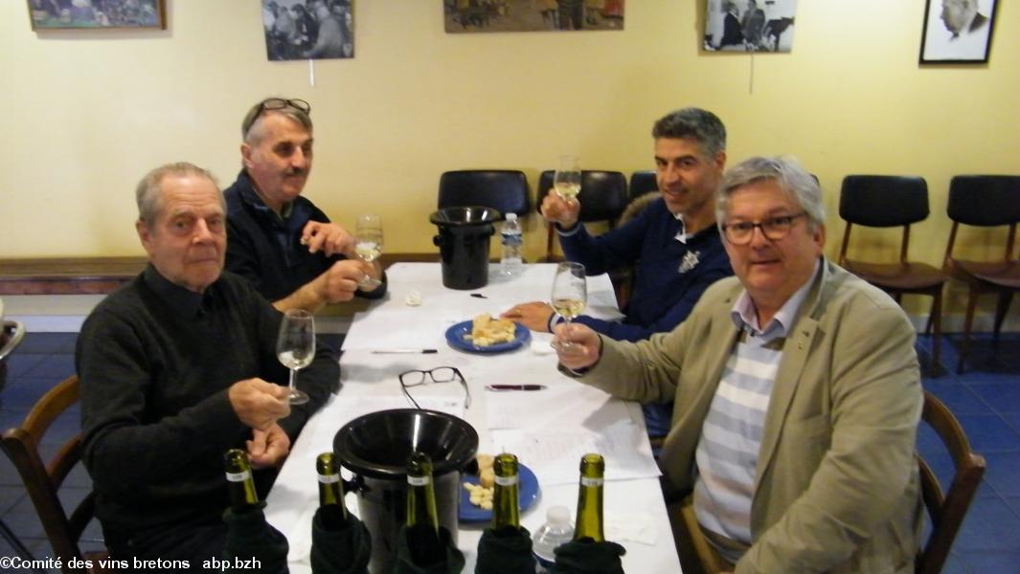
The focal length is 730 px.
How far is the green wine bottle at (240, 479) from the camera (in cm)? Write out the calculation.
Edges: (231, 448), (246, 509)
Physical size ≈ 8.6 cm
Size in the image = √((246 - 231)² + (509 - 448)²) = 63 px
Depth = focal length · physical size / size in the image = 730 · 8.6 / 63 = 99.7 cm
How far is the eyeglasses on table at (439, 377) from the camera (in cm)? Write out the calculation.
Edges: (400, 386), (469, 387)
Physical size ≈ 18.4 cm
Size in the image = √((469 - 400)² + (387 - 386)²) = 69 px
Depth = focal length · physical size / size in the image = 730 · 18.4 / 69 = 194.7 cm
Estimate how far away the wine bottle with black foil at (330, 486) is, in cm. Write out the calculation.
Edges: (330, 452), (333, 530)
Physical size ≈ 11.0 cm
Size in the image = √((333 - 330)² + (530 - 452)²) = 78 px
Depth = focal length · physical size / size in the image = 730 · 11.0 / 78 = 102.9 cm
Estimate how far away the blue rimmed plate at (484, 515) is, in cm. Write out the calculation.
Edges: (458, 502), (540, 487)
Physical size ≈ 15.3 cm
Size in the image = √((540 - 458)² + (502 - 487)²) = 83 px
Depth = focal length · physical size / size in the image = 730 · 15.3 / 83 = 134.6 cm
